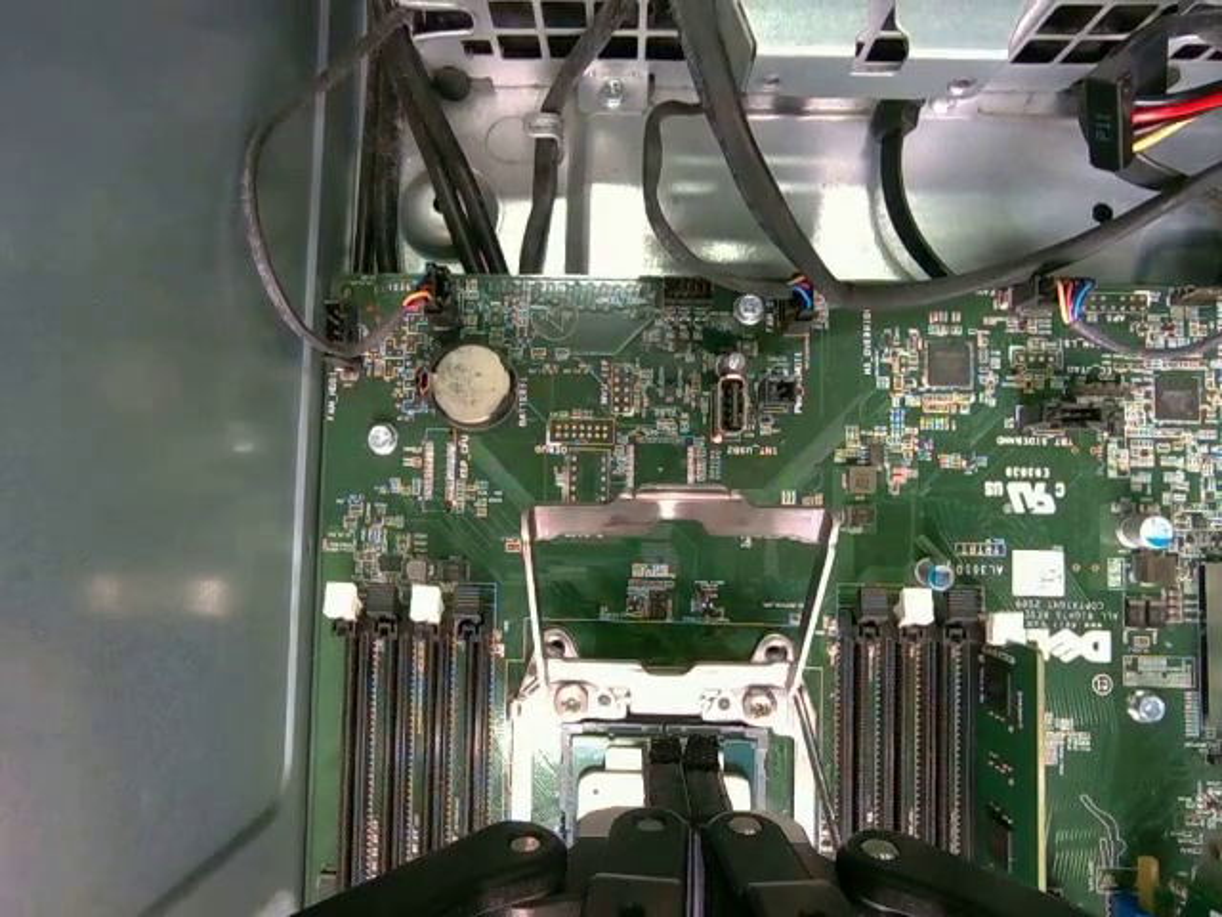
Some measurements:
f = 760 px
Ignore everything else; how wide is the round coin battery? A rough figure will do. Write numbers in words. Two centimetres.
Estimate depth: the round coin battery. A rough figure will do. Write numbers in words. Nineteen centimetres.
